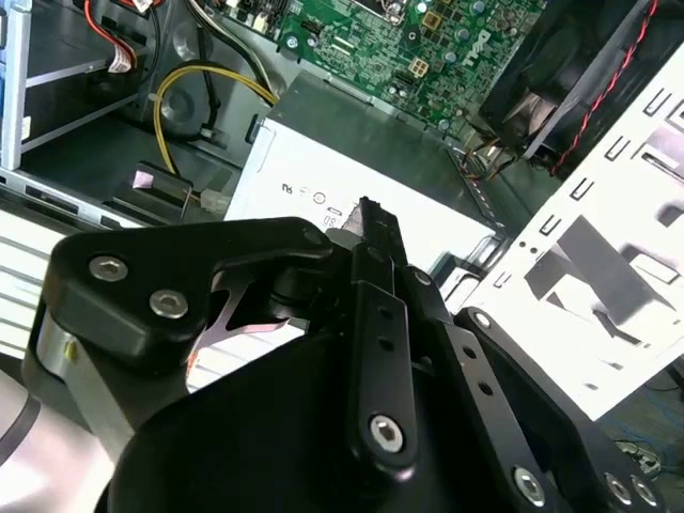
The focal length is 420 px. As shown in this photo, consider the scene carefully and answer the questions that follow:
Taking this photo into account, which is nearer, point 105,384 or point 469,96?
point 105,384

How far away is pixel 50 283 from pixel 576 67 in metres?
0.230

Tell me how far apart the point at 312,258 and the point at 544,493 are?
69 millimetres

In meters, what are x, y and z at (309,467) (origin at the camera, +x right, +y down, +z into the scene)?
(-0.005, 0.032, 0.062)

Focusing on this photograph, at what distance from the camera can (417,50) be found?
0.309 metres

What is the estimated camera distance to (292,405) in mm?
70

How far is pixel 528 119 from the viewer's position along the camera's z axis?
233 mm

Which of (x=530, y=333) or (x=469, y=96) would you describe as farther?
(x=530, y=333)

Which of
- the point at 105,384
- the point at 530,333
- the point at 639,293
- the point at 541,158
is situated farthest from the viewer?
the point at 530,333

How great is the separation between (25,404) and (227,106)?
0.360 meters

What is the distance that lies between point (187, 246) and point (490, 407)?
0.224ft

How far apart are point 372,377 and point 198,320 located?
0.105 feet

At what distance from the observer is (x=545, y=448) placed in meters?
0.090

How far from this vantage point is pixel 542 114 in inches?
8.79

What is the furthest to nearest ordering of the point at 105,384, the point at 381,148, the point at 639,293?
the point at 639,293 → the point at 381,148 → the point at 105,384

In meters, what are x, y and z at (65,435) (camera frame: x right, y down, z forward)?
(-0.273, 0.181, 0.416)

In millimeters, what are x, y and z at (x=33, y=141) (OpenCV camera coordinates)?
(-167, -61, 228)

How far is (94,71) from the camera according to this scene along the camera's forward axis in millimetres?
258

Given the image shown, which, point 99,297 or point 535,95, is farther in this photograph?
point 535,95

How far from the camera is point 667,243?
392mm

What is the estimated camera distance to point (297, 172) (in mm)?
213

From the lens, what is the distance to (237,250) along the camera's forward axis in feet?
0.315
